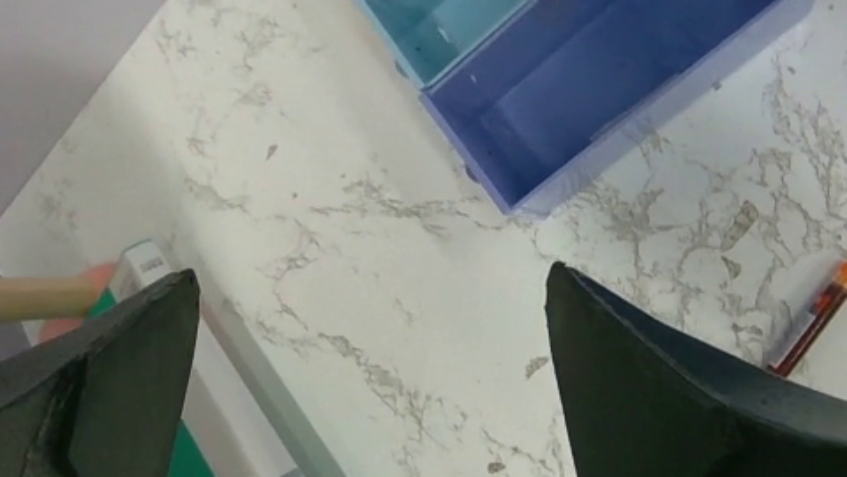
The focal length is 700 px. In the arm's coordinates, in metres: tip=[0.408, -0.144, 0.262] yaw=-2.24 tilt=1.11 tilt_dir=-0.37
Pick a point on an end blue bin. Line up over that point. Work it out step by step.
End blue bin: at (659, 11)
Where the gripper would land: (616, 290)
Gap right in the picture ≈ 0.031 m
Gap up in the picture ≈ 0.146 m
Picture right, in the arm's axes = (cos(yaw), sin(yaw)) = (cos(-2.24), sin(-2.24)) = (-0.620, -0.784)
Picture up, in the arm's axes = (-sin(yaw), cos(yaw)) = (0.784, -0.620)
Move = gap right × picture right + gap up × picture up = 0.031 × (-0.620, -0.784) + 0.146 × (0.784, -0.620) = (0.095, -0.115) m
Goal = tip + move = (0.408, -0.144) + (0.095, -0.115) = (0.503, -0.259) m
Distance to move = √(0.095² + (-0.115)²) = 0.149 m
Lined up already (within 0.02 m)? 0.149 ≥ 0.02, so no
